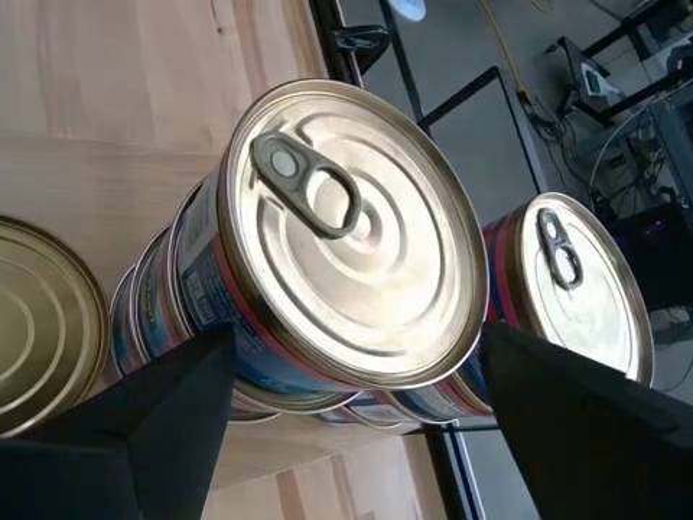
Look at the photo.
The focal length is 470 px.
For point (283, 499) versus point (298, 62), closer to the camera is point (283, 499).
The camera sees point (586, 113) at a depth of 3.296 metres.
Point (202, 33) sits deeper in the scene than point (301, 369), by 0.280 metres.
